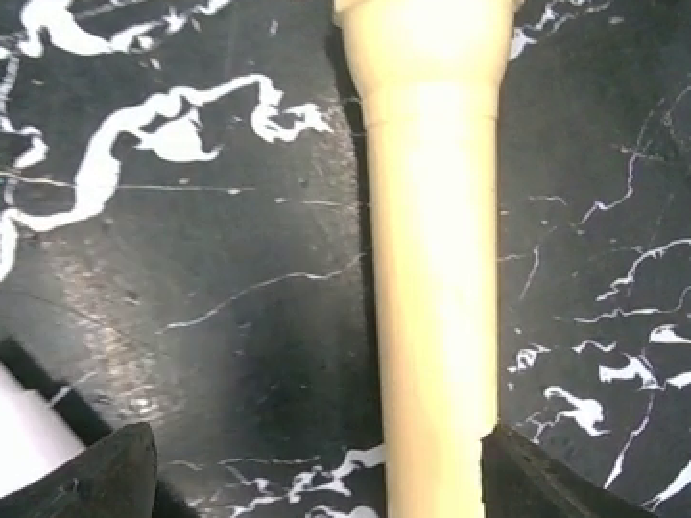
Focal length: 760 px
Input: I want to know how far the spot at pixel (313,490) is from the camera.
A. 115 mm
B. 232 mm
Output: B
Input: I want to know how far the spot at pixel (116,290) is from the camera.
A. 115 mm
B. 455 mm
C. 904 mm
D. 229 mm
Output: D
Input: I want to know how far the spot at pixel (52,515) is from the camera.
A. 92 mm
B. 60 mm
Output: A
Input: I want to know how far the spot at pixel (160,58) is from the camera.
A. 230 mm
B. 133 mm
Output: A
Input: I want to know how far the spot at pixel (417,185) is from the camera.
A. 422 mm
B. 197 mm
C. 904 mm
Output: B
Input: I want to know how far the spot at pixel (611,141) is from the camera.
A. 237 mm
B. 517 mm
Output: A
